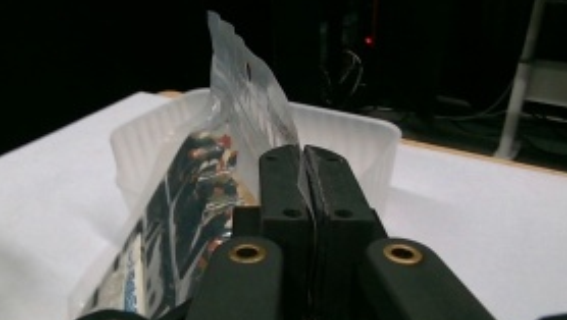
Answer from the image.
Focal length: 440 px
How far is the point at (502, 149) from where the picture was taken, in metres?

1.697 m.

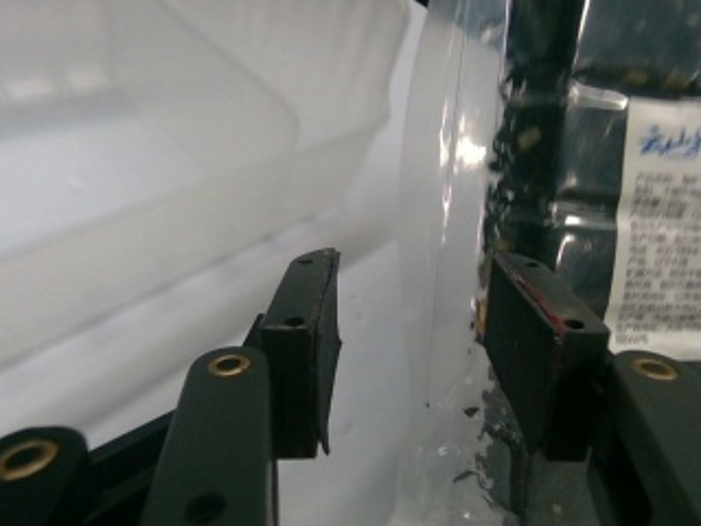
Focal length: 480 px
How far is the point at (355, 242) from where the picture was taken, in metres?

0.224 m.

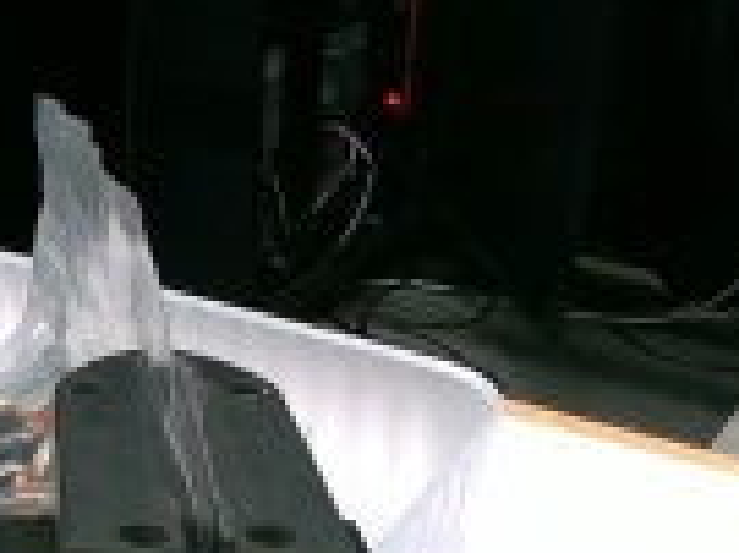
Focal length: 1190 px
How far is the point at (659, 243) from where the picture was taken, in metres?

2.264 m.

